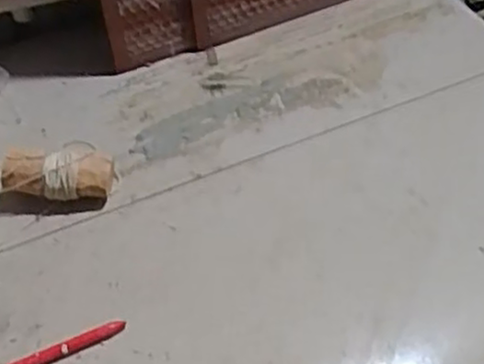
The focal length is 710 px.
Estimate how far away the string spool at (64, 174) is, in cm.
61.1
